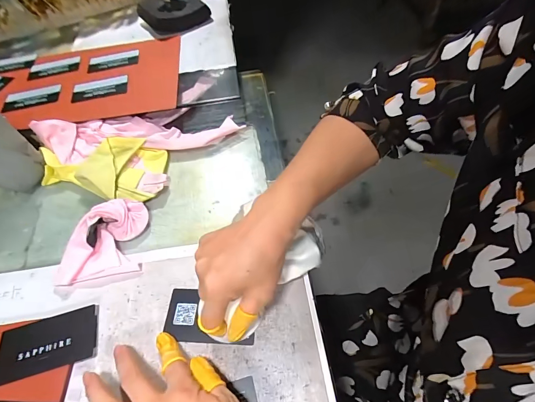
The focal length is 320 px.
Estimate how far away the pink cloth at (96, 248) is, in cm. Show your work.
Endpoints: (57, 270), (141, 270)
Real size ≈ 9.4 cm
Size in the image = 141 - 57 = 84 px
Depth = focal length * real size / size in the image = 320 * 9.4 / 84 = 35.8 cm
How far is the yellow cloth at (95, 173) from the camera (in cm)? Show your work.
Endpoints: (44, 165), (165, 170)
Real size ≈ 16.3 cm
Size in the image = sqrt((165 - 44)^2 + (170 - 165)^2) = 121 px
Depth = focal length * real size / size in the image = 320 * 16.3 / 121 = 43.1 cm
